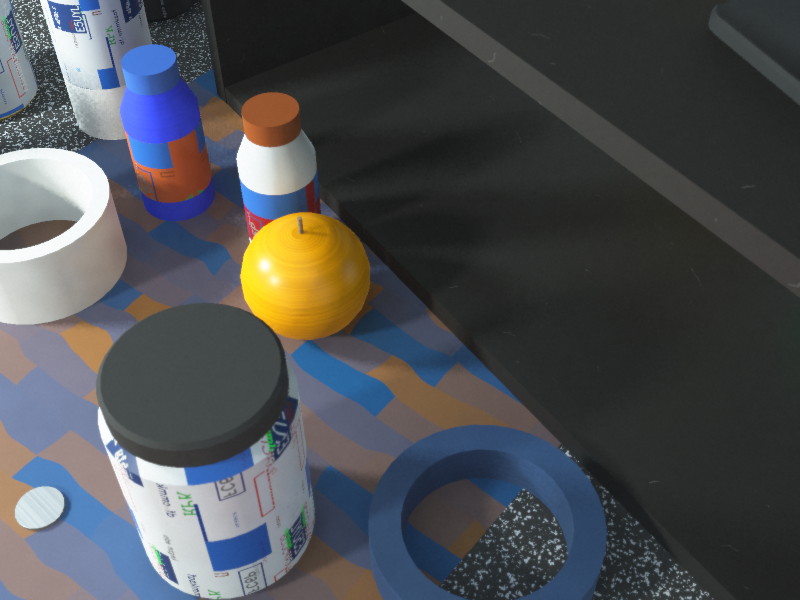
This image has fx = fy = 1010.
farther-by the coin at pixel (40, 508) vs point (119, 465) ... 9 cm
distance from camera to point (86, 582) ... 45 cm
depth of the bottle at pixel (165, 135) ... 57 cm
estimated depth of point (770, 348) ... 52 cm
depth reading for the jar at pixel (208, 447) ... 36 cm
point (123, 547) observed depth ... 46 cm
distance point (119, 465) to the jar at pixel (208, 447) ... 4 cm
